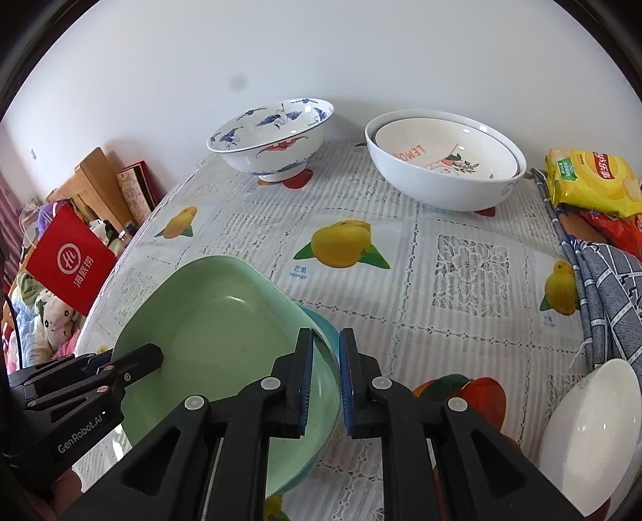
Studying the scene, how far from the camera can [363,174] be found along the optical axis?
0.306 metres

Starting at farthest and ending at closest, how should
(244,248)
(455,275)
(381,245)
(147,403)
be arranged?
(244,248)
(381,245)
(455,275)
(147,403)

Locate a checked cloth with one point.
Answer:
(610, 288)

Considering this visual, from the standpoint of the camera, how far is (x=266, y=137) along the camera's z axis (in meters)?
0.357

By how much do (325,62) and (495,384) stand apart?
45.0 cm

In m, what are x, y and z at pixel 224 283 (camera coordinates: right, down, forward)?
(-0.070, 0.007, 0.163)

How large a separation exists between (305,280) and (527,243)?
245 mm

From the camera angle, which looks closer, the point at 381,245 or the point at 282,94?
the point at 381,245

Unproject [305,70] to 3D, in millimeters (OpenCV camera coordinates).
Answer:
(-32, -322, 294)

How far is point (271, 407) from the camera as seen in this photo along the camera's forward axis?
0.069 m

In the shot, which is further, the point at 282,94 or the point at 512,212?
the point at 282,94

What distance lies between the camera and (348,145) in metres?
0.362

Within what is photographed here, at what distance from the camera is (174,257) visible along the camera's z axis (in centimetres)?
27.1

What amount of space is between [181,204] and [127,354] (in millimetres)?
297

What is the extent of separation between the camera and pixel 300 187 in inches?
12.16

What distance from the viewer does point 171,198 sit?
36.4 cm

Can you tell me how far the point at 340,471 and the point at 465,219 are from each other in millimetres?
264

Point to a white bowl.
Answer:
(589, 433)

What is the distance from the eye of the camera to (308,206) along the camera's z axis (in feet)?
0.925
